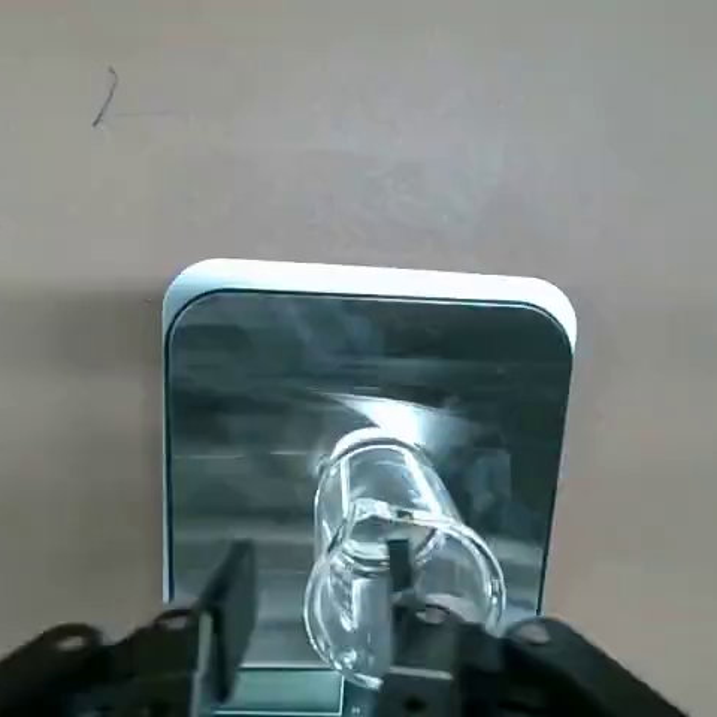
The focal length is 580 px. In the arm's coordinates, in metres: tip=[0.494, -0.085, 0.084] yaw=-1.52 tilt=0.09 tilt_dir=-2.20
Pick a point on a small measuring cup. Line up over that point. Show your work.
Small measuring cup: pixel (357, 587)
Going straight down, the gripper lands at: (324, 557)
Offset right in the picture ≈ 0.009 m
Offset up in the picture ≈ -0.004 m
Picture right, in the arm's axes = (cos(yaw), sin(yaw)) = (cos(-1.52), sin(-1.52)) = (0.051, -0.999)
Picture up, in the arm's axes = (-sin(yaw), cos(yaw)) = (0.999, 0.051)
Move = offset right × picture right + offset up × picture up = 0.009 × (0.051, -0.999) + (-0.004) × (0.999, 0.051) = (-0.004, -0.009) m
New position = tip + move = (0.494, -0.085) + (-0.004, -0.009) = (0.490, -0.094) m
Length of the move = √((-0.004)² + (-0.009)²) = 0.010 m
Lined up before moving (within 0.02 m)? 0.010 < 0.02, so yes
